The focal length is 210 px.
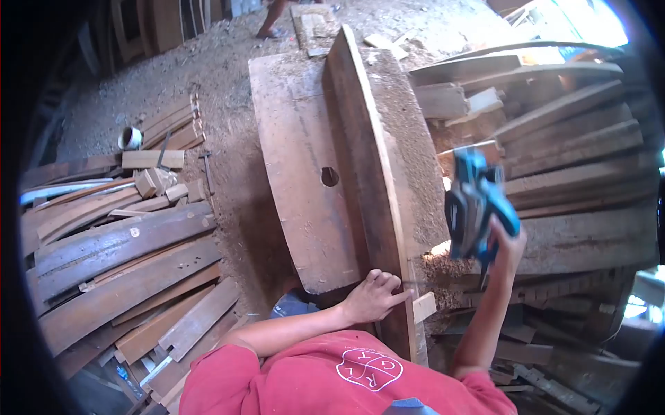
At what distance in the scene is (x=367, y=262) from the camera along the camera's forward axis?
0.691m

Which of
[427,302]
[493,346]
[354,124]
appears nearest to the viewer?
[493,346]

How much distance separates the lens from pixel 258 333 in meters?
0.352

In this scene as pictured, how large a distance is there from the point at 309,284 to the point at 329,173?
1.164 ft

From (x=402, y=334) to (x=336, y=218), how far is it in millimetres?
416

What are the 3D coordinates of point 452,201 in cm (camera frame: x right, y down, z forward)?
(21.0, -2.9, 39.3)

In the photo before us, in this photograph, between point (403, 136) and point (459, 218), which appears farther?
point (403, 136)

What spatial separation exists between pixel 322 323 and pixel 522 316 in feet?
4.685

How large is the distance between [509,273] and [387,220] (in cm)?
32.6

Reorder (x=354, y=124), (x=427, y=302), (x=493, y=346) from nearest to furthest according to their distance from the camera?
(x=493, y=346)
(x=354, y=124)
(x=427, y=302)

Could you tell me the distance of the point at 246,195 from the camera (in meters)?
1.232

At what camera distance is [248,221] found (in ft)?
4.040

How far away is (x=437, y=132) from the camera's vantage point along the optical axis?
1.218 metres

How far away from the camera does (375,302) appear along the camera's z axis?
433 mm

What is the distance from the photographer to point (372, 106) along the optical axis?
50.5 cm

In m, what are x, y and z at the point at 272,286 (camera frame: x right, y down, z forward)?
(-0.474, 0.442, 1.235)

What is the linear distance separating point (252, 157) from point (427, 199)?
1.073 metres

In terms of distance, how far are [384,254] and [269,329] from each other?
0.363m

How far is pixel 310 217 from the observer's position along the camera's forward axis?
646 mm

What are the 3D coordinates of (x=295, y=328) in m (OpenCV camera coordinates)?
(-0.111, 0.236, 0.394)

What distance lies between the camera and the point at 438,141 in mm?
1222

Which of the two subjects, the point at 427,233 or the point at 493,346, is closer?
the point at 493,346

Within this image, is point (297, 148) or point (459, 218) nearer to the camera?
point (459, 218)
